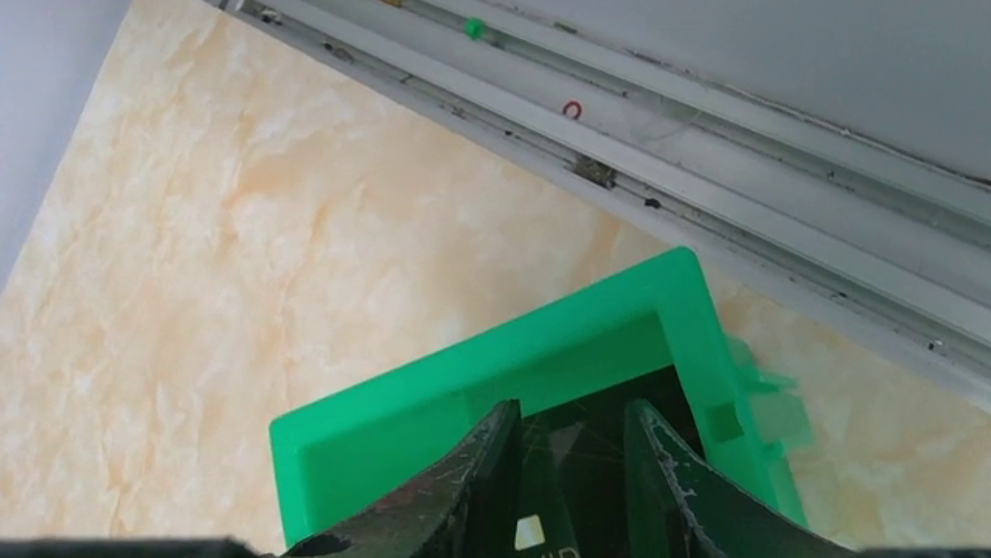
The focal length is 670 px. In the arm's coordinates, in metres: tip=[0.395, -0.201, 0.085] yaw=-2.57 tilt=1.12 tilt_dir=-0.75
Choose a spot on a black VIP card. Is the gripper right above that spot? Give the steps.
Black VIP card: at (573, 549)
Going straight down, the gripper lands at: (573, 414)
Offset right in the image ≈ -0.004 m
Offset up in the image ≈ -0.030 m
Image right, in the arm's axes = (cos(yaw), sin(yaw)) = (cos(-2.57), sin(-2.57)) = (-0.841, -0.541)
Image up, in the arm's axes = (-sin(yaw), cos(yaw)) = (0.541, -0.841)
Move = offset right · image right + offset up · image up = -0.004 · (-0.841, -0.541) + (-0.030) · (0.541, -0.841) = (-0.013, 0.027) m
Target = tip + move = (0.395, -0.201) + (-0.013, 0.027) = (0.382, -0.174) m
Distance to move = √((-0.013)² + 0.027²) = 0.030 m
Lined up (within 0.02 m)? 0.030 ≥ 0.02, so no
